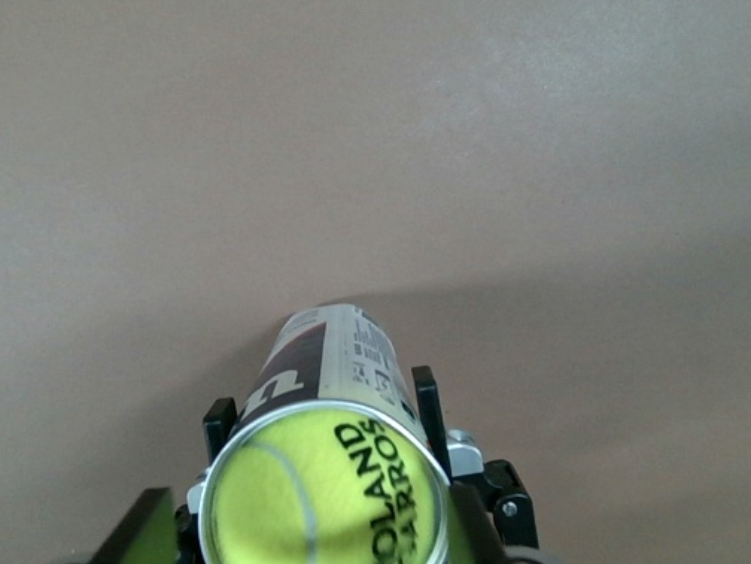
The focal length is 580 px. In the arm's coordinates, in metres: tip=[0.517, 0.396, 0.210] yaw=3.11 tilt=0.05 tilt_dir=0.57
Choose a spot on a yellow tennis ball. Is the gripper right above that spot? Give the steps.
Yellow tennis ball: at (322, 521)
Going straight down, the gripper lands at: (309, 505)
Gap right in the image ≈ 0.004 m
Gap up in the image ≈ -0.004 m
Image right, in the arm's axes = (cos(yaw), sin(yaw)) = (cos(3.11), sin(3.11)) = (-1.000, 0.032)
Image up, in the arm's axes = (-sin(yaw), cos(yaw)) = (-0.032, -1.000)
Move = gap right * image right + gap up * image up = 0.004 * (-1.000, 0.032) + (-0.004) * (-0.032, -1.000) = (-0.004, 0.004) m
Target = tip + move = (0.517, 0.396) + (-0.004, 0.004) = (0.513, 0.400) m
Length of the move = sqrt((-0.004)^2 + 0.004^2) = 0.006 m
Lined up (within 0.02 m)? 0.006 < 0.02, so yes
